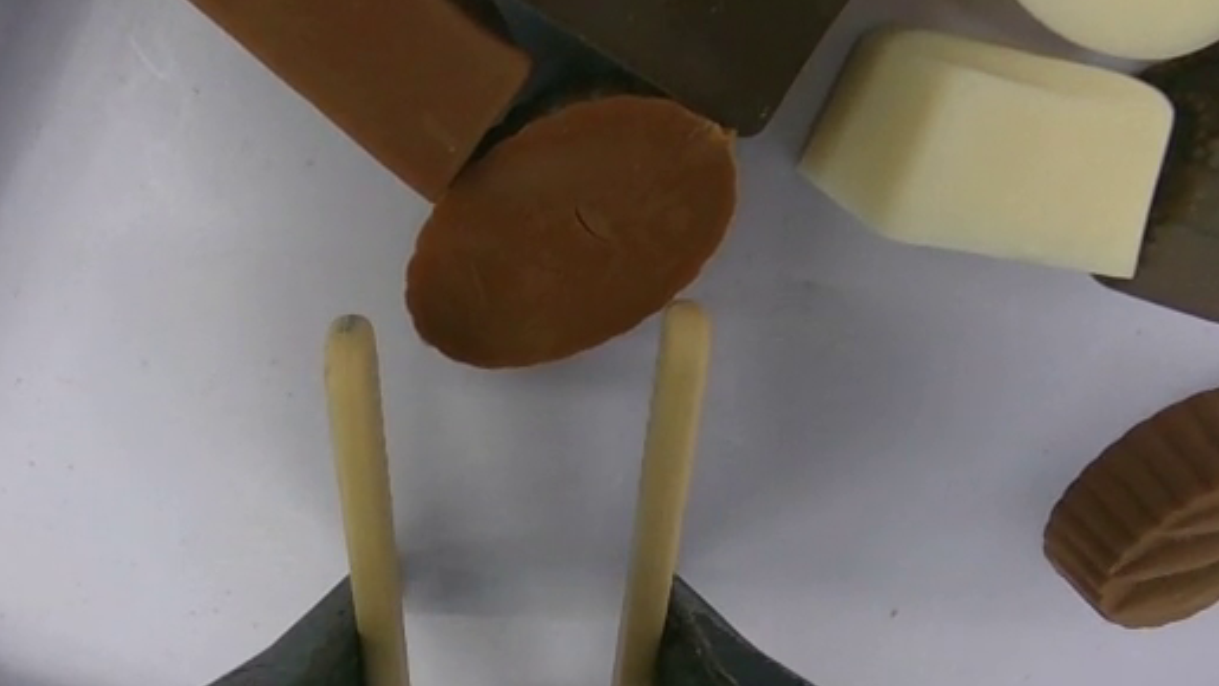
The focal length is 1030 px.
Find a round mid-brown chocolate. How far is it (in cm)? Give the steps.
Location: (581, 221)
Edges: (410, 310), (732, 149)
Apparent size = √((732 - 410)² + (310 - 149)²) = 360 px
Real size ≈ 3.5 cm
Depth = focal length × real size / apparent size = 1030 × 3.5 / 360 = 10.0 cm
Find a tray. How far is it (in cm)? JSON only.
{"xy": [57, 526], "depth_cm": 14.3}
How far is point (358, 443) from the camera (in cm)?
12.0
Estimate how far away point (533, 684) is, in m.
0.168
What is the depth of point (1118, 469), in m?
0.140
